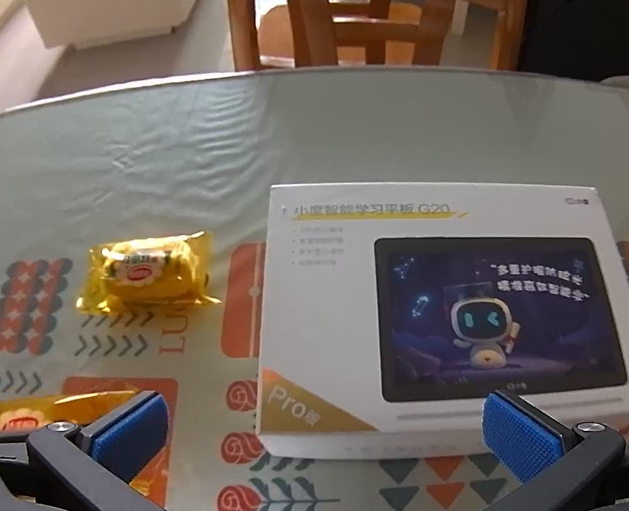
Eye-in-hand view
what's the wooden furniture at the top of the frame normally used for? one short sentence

It's normally used for sitting on.

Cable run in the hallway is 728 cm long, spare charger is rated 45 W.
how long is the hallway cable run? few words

728 cm long

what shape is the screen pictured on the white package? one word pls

Rectangle

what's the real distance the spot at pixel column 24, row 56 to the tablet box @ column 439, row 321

248.3 cm

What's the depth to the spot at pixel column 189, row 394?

34.4 cm

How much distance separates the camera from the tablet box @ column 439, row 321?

28.8 cm

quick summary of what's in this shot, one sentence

A white boxed learning tablet and two gold-wrapped packets sit on a patterned tablecloth, with blue-padded gripper jaws at the bottom and a wooden chair behind the table.

